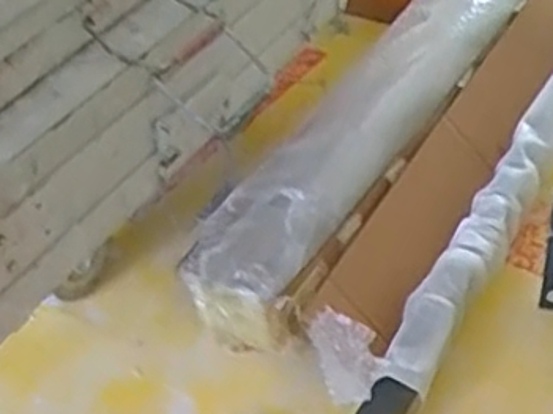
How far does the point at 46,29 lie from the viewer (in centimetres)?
80.8

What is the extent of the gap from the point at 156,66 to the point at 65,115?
119 millimetres

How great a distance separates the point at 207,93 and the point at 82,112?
0.192 metres

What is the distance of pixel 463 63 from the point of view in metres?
1.336

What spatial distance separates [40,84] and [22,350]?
14.91 inches

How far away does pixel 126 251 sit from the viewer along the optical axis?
4.062 ft

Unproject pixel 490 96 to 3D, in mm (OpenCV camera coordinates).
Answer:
(307, -158, 1374)

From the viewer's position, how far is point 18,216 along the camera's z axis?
2.581ft

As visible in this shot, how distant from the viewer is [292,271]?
1026mm

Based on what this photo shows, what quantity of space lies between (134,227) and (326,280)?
314 millimetres

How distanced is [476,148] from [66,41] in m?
0.642

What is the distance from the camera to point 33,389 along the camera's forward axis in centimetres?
106.2

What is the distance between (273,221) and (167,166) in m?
0.132

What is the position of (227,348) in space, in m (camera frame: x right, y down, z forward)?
(-0.055, 0.160, 1.067)

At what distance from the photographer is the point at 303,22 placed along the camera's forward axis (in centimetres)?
112.4

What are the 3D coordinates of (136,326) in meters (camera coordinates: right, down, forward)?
(-0.166, 0.141, 1.118)

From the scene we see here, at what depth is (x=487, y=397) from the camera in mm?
1046

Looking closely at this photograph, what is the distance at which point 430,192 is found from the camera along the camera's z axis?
1194mm
